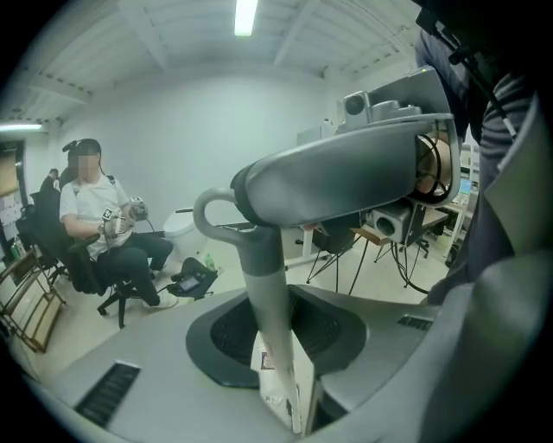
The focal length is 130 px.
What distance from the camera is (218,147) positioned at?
1700mm

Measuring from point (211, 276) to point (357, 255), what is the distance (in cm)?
157.2

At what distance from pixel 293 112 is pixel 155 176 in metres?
2.396

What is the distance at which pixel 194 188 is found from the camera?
1796mm

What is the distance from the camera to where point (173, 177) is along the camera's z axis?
1650 millimetres

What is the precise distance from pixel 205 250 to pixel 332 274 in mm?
1597

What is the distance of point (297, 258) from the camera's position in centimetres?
140.2

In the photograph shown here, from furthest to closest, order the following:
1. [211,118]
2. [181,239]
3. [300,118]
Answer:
[300,118]
[211,118]
[181,239]

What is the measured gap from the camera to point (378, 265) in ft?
3.914

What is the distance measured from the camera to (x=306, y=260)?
1.361 metres

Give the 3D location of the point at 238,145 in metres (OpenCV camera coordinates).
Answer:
(-0.493, -1.053, 1.766)

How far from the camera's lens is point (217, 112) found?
4.961 ft

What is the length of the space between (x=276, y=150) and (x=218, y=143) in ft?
2.912

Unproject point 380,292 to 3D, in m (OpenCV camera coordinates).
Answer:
(1.024, 0.716, 0.904)

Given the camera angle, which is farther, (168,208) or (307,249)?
(168,208)

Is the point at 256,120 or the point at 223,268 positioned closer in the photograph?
the point at 223,268

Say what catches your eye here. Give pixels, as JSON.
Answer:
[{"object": "white label", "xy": [275, 380]}, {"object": "grey handle", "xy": [259, 268]}]

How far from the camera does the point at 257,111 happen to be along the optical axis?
165.1cm
